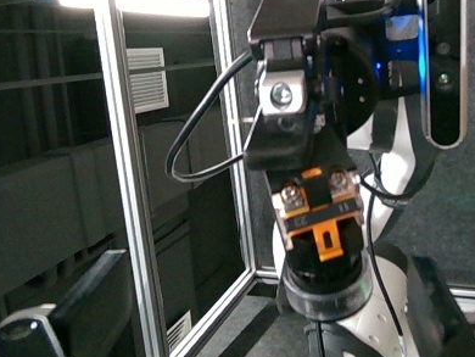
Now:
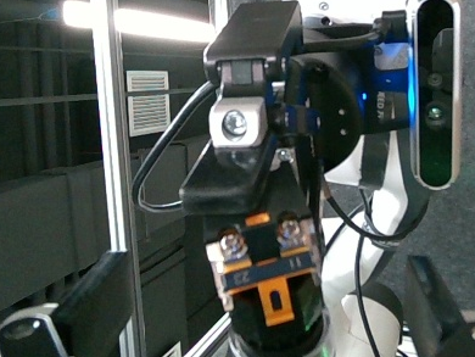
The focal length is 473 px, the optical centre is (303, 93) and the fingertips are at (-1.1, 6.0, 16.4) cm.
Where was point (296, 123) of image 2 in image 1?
[328, 92]
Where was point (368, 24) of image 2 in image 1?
out of view
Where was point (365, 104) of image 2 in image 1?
[380, 73]
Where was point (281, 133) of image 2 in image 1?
[319, 101]
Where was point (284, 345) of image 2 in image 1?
[332, 277]
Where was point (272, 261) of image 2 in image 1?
[324, 206]
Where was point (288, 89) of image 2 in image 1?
[315, 62]
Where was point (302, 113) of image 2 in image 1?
[332, 83]
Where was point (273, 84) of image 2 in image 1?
[307, 58]
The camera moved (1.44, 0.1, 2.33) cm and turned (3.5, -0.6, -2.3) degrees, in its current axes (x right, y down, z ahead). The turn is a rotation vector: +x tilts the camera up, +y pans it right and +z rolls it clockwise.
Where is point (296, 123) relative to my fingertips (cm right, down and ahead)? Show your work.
In image 1: (328, 92)
Lens distortion: small
Without the rotation = (328, 92) rotated by (-3.5, 0.6, 2.3) degrees = (332, 122)
Disparity in x = 332 - 296 = 36 px
Pixels from centre = 332 - 303 = 29 px
Depth = (focal length * move right - pixels from centre * move ahead) / disparity = (473 * 1.44 - 29 * 2.33) / 36 = (681.12 - 67.57) / 36 = 613.55 / 36 = 17.0 cm
Right of the camera = (x - centre x) * depth / focal length = (296 - 303) * 17.0 / 473 = -0.3 cm
Down from the camera = (y - centre y) * depth / focal length = (123 - 93) * 17.0 / 473 = 1.1 cm
Offset = (right, down, depth) - fingertips = (-0.3, 1.1, 17.0) - (-1.1, 6.0, 16.4) = (0.8, -4.9, 0.6) cm
Is that point where the fingertips would close? no
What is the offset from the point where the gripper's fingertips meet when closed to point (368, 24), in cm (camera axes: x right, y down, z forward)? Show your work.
In image 1: out of view, so can't triangulate
Depth ~ 26.3 cm
Right of the camera = (x - centre x) * depth / focal length = (368 - 303) * 26.3 / 473 = 3.6 cm
Down from the camera = (y - centre y) * depth / focal length = (24 - 93) * 26.3 / 473 = -3.8 cm
Offset = (right, down, depth) - fingertips = (3.6, -3.8, 26.3) - (-1.1, 6.0, 16.4) = (4.7, -9.8, 9.9) cm
Is that point where the fingertips would close? no
